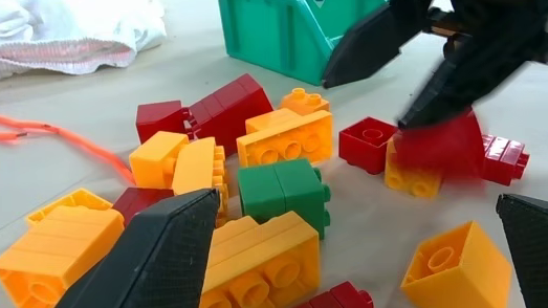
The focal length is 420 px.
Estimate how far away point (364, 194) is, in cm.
24.0
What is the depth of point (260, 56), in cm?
42.2
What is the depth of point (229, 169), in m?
0.259
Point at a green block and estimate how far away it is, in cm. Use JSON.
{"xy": [261, 194], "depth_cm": 18.2}
